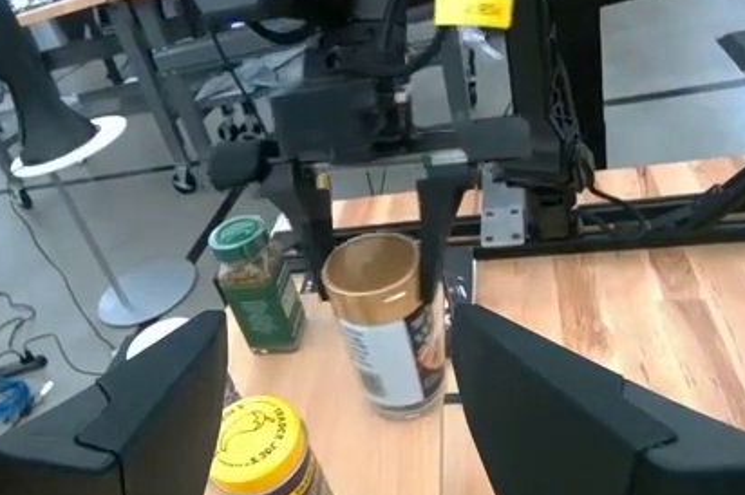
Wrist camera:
Q: If the lens is focused on the yellow-lidded spice jar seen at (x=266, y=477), should I tell the photographer to turn the focus farther or nearer to sharpen the green lid?
a. nearer b. farther
A: b
Q: Swinging the camera left or right: which one points it more away from the green lid?
a. left b. right
A: b
Q: In a per-half count of items, which half's total, right or left, does the green lid add to?
a. right b. left
A: b
